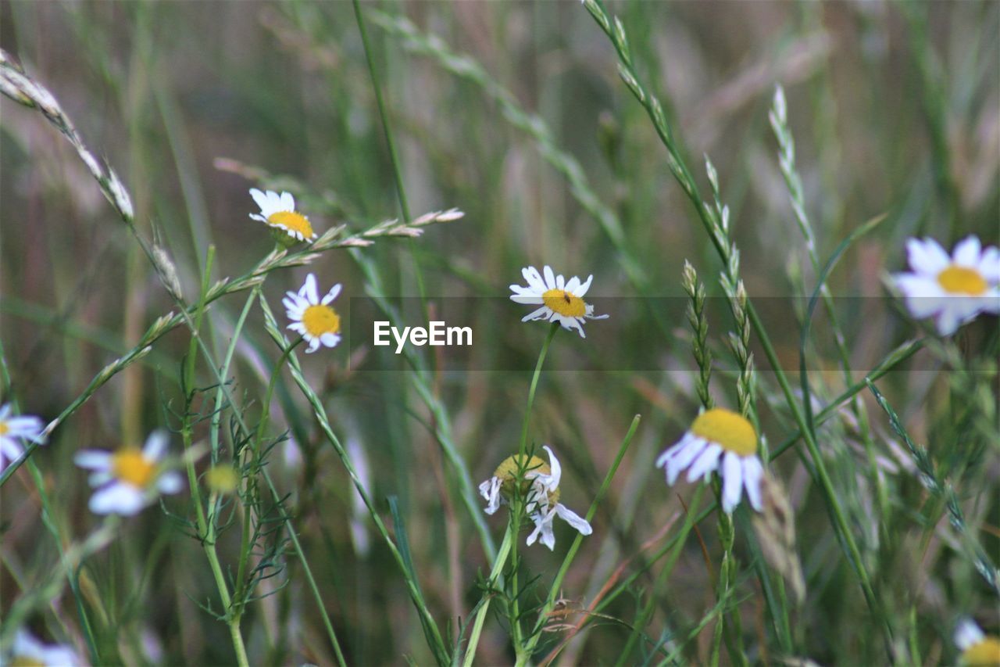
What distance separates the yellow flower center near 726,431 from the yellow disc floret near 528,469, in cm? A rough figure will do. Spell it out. four centimetres
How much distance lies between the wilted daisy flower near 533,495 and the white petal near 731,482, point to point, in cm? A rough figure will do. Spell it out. four centimetres
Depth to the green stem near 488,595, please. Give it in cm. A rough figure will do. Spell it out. twenty-four centimetres
